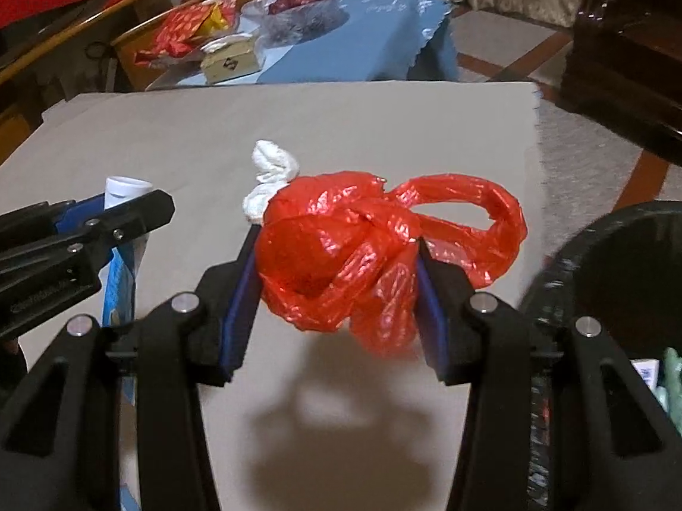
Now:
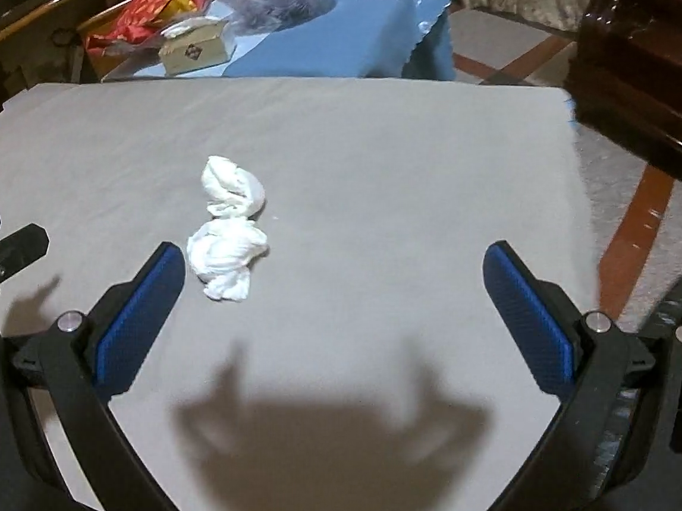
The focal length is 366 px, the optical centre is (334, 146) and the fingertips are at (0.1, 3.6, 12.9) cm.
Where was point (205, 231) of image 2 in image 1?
[256, 192]
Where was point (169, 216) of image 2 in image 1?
[230, 189]
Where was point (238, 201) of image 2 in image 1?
[280, 171]
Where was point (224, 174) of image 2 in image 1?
[269, 152]
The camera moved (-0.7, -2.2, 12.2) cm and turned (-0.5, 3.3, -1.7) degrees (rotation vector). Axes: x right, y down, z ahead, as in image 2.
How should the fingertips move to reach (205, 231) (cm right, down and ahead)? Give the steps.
Match in image 1: (256, 192)
Lens distortion: too large to triangulate
Estimated depth ≈ 26.1 cm
Right of the camera ≈ -9.9 cm
Down from the camera ≈ 6.5 cm
From the fingertips = (right, down, depth) - fingertips = (-9.9, 6.5, 26.1) - (0.1, 3.6, 12.9) = (-10.0, 2.9, 13.2) cm
Between the fingers? no
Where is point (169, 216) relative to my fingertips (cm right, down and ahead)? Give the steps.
Match in image 1: (230, 189)
Lens distortion: too large to triangulate
Estimated depth ≈ 31.6 cm
Right of the camera ≈ -15.7 cm
Down from the camera ≈ 6.7 cm
From the fingertips = (right, down, depth) - fingertips = (-15.7, 6.7, 31.6) - (0.1, 3.6, 12.9) = (-15.8, 3.1, 18.7) cm
Between the fingers? no
